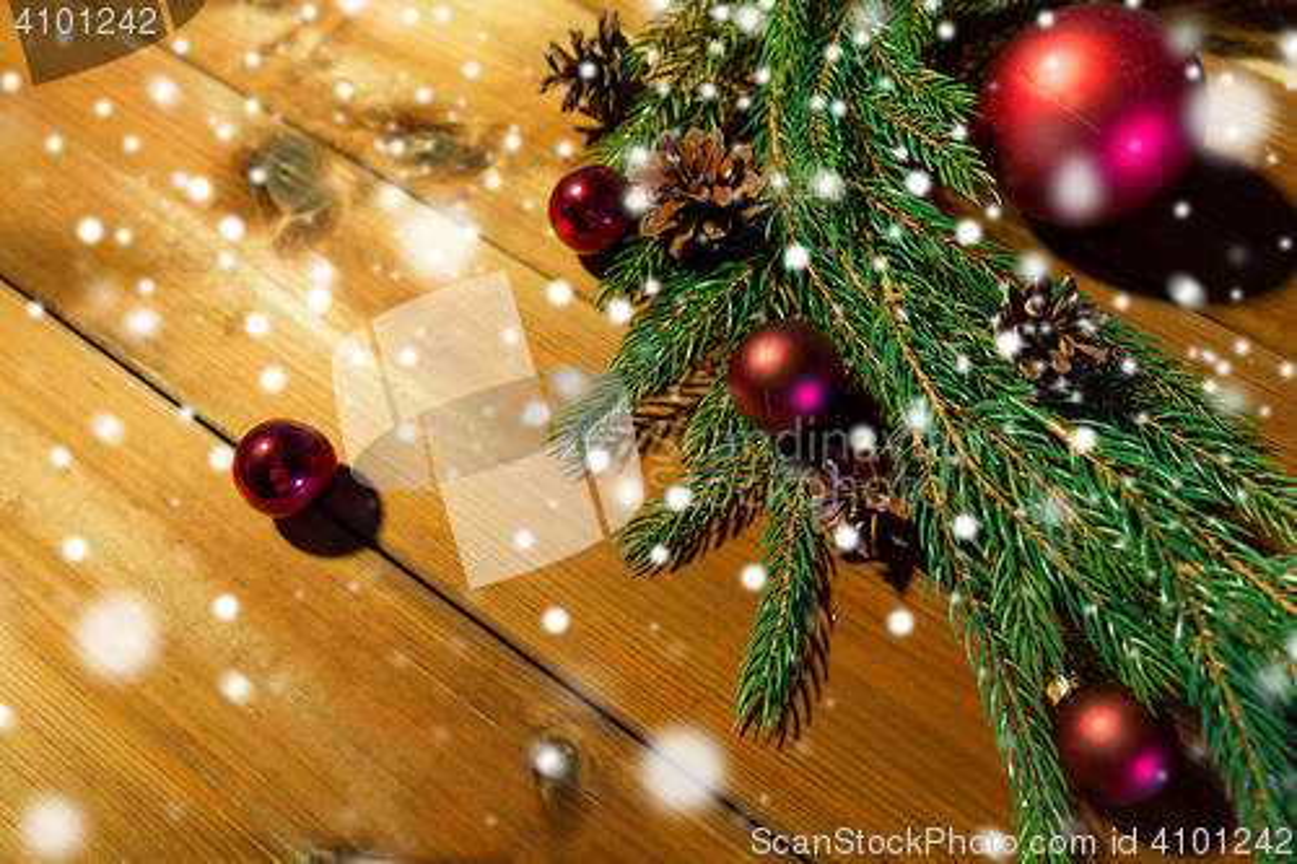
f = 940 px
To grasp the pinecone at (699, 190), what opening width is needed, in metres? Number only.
0.035

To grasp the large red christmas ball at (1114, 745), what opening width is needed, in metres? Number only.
0.034

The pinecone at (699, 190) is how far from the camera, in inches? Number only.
10.8

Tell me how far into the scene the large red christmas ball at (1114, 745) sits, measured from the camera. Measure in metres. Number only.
0.243

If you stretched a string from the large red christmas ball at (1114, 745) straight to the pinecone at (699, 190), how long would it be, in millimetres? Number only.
187

